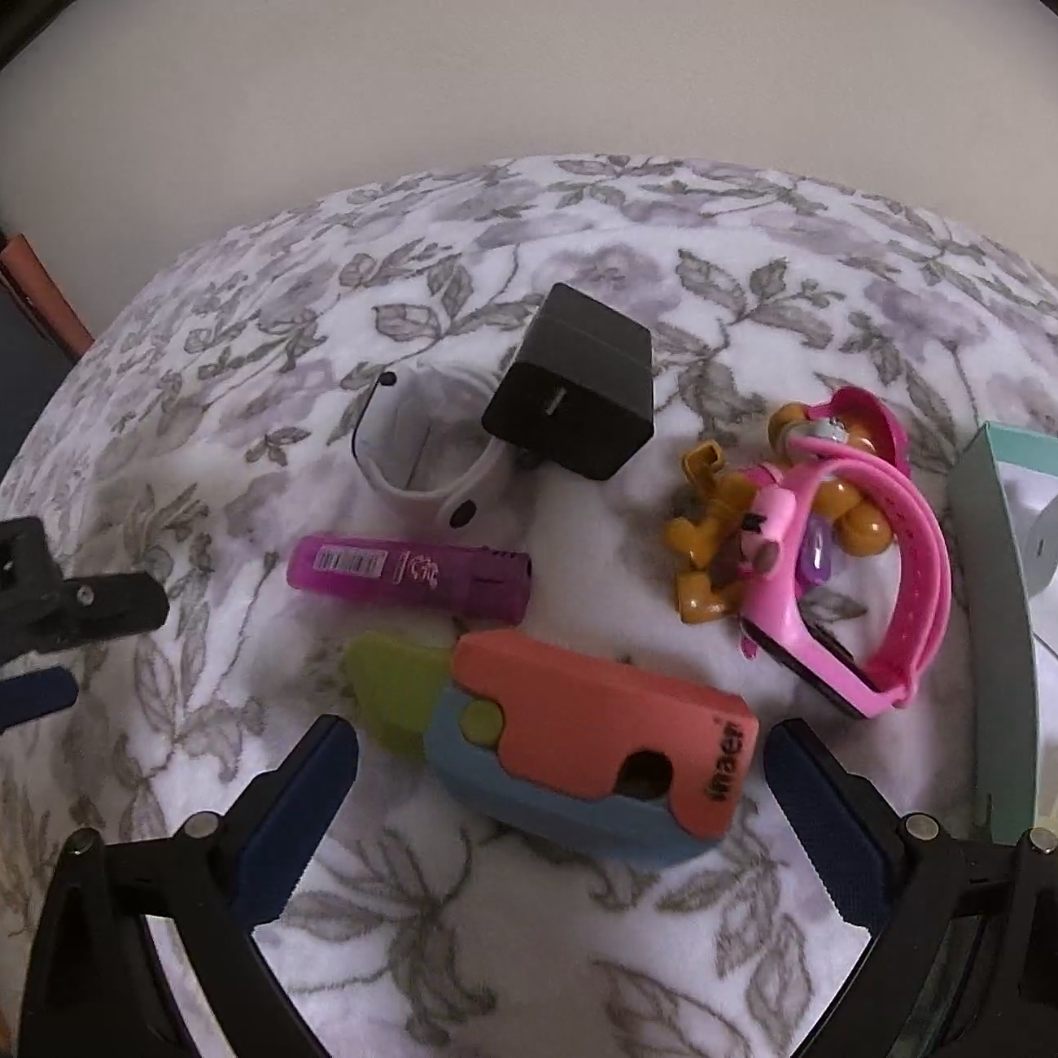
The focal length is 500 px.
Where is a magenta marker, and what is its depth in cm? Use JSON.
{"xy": [468, 582], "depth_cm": 13.1}
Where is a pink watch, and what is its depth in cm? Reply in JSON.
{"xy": [771, 618], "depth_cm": 9.0}
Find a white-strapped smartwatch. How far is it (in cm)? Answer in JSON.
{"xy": [423, 449], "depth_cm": 16.8}
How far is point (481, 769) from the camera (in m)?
0.099
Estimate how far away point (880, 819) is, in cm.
6.5
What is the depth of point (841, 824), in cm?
7.1
